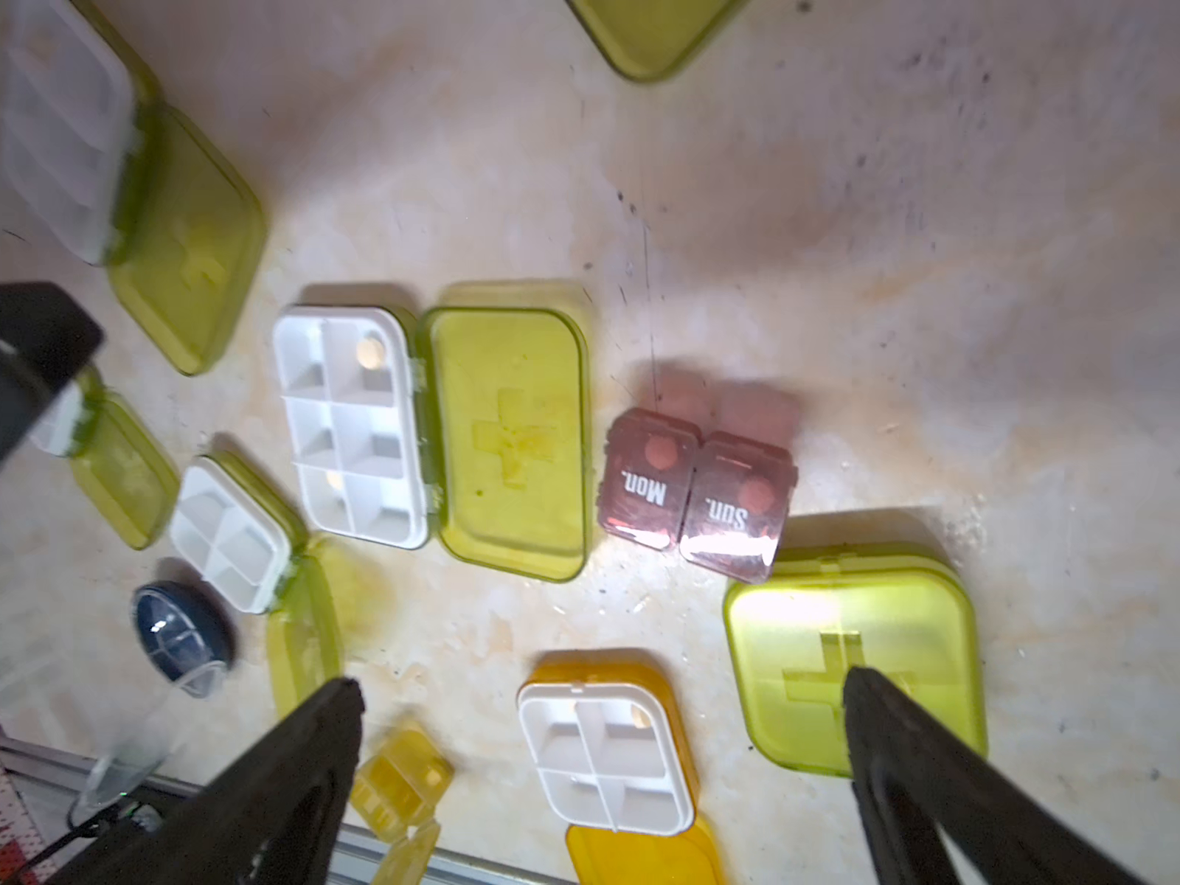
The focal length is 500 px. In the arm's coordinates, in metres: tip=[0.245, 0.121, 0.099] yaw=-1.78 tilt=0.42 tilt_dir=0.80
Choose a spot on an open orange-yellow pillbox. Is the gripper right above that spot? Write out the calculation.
Open orange-yellow pillbox: pixel (604, 758)
Where the gripper would land: (676, 550)
Offset right in the picture ≈ -0.029 m
Offset up in the picture ≈ -0.097 m
Picture right, in the arm's axes = (cos(yaw), sin(yaw)) = (cos(-1.78), sin(-1.78)) = (-0.208, -0.978)
Picture up, in the arm's axes = (-sin(yaw), cos(yaw)) = (0.978, -0.208)
Move = offset right × picture right + offset up × picture up = -0.029 × (-0.208, -0.978) + (-0.097) × (0.978, -0.208) = (-0.089, 0.049) m
New position = tip + move = (0.245, 0.121) + (-0.089, 0.049) = (0.156, 0.170) m
Distance to move = √((-0.089)² + 0.049²) = 0.102 m
Lined up (within 0.02 m)? 0.102 ≥ 0.02, so no
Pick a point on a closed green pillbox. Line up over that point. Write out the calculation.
Closed green pillbox: pixel (852, 651)
Where the gripper would land: (676, 550)
Offset right in the picture ≈ 0.053 m
Offset up in the picture ≈ -0.024 m
Picture right, in the arm's axes = (cos(yaw), sin(yaw)) = (cos(-1.78), sin(-1.78)) = (-0.208, -0.978)
Picture up, in the arm's axes = (-sin(yaw), cos(yaw)) = (0.978, -0.208)
Move = offset right × picture right + offset up × picture up = 0.053 × (-0.208, -0.978) + (-0.024) × (0.978, -0.208) = (-0.034, -0.047) m
New position = tip + move = (0.245, 0.121) + (-0.034, -0.047) = (0.211, 0.074) m
Distance to move = √((-0.034)² + (-0.047)²) = 0.058 m
Lined up before moving (within 0.02 m)? 0.058 ≥ 0.02, so no
